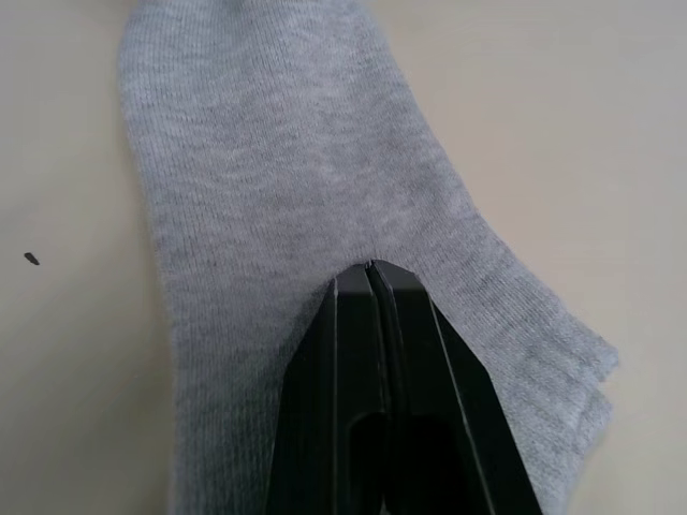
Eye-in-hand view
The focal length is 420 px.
(1) What is the distance between the camera and the socks at x=291, y=193? Reply in plain English.
Solution: Seen from the camera, the socks at x=291, y=193 lie at a depth of 3.9 in.
(2) From where the camera sits, does point x=140, y=136 lie nearer than point x=216, y=429? Return a boolean.
Solution: false
(3) How far from the socks at x=291, y=193 is point x=323, y=206? Reply in plain English.
Solution: distance from point x=323, y=206 to the socks at x=291, y=193 is roughly 0.3 in
(4) Could you work out the distance between point x=298, y=233 and point x=140, y=136? Reply in plain English.
Solution: The segment joining point x=298, y=233 and point x=140, y=136 has a length of 1.7 in.
(5) Depth reading at point x=546, y=366? Reply in plain English.
Solution: The image puts point x=546, y=366 at a depth of 3.5 in.
